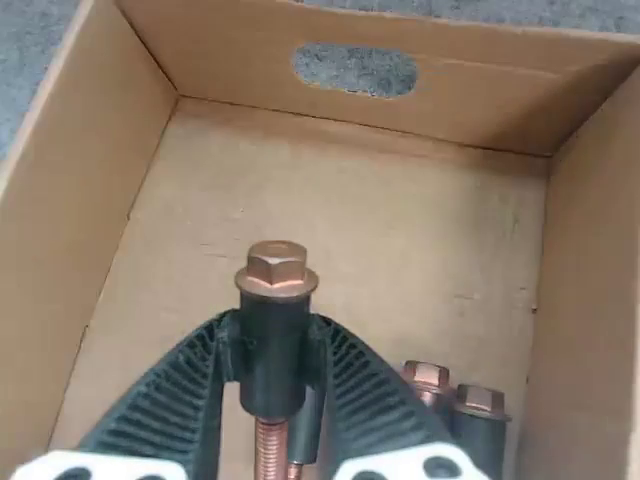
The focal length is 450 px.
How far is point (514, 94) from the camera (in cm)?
17.6
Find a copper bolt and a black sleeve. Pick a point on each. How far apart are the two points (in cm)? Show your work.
Copper bolt: pixel (277, 268), depth ≈ 11.1 cm
Black sleeve: pixel (271, 365), depth ≈ 11.8 cm
Offset across the image ≈ 2.6 cm
Depth offset = 11.8 − 11.1 = 0.7 cm
Straight-line distance = √(offset across the image² + depth offset²) = √(2.6² + 0.7²) = 2.7 cm
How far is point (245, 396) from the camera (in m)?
0.123
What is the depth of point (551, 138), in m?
0.193
